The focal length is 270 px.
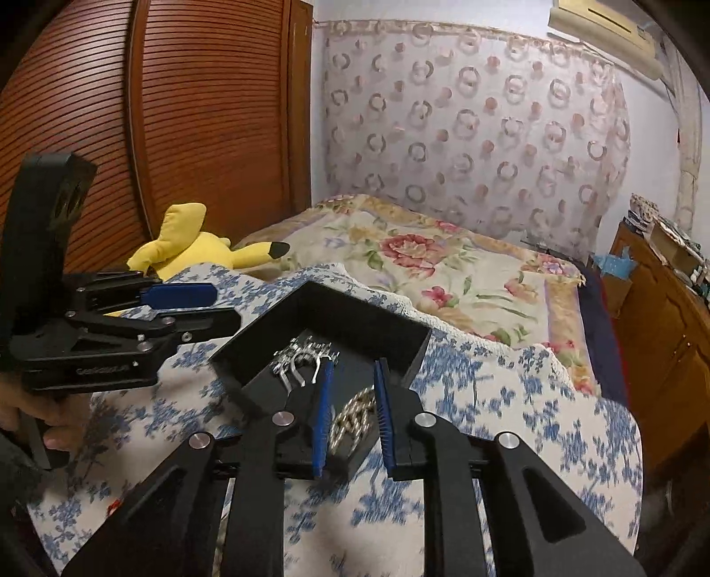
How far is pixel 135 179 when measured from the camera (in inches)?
22.65

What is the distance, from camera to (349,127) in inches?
71.37

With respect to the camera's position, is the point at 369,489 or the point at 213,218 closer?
the point at 369,489

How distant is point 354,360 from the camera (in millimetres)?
258

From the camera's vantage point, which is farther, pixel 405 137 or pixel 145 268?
pixel 405 137

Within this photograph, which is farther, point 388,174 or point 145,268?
point 388,174

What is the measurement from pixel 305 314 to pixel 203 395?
5.16 inches

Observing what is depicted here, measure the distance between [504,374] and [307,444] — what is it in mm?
241

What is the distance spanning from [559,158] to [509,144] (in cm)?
36.7

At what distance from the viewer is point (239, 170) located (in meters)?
0.94

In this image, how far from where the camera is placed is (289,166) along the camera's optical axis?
46.54 inches

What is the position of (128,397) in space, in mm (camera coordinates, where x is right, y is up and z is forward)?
(-235, -103, 199)

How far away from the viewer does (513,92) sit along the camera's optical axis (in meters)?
1.16

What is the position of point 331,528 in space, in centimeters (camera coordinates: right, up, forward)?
(-1.5, -15.6, 13.7)

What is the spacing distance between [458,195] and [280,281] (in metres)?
1.59

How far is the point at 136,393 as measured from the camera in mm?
205

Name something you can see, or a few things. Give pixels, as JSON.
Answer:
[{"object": "silver necklace", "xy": [304, 355]}, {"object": "beaded chain", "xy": [353, 422]}]

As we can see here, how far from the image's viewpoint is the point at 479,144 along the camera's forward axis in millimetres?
1486
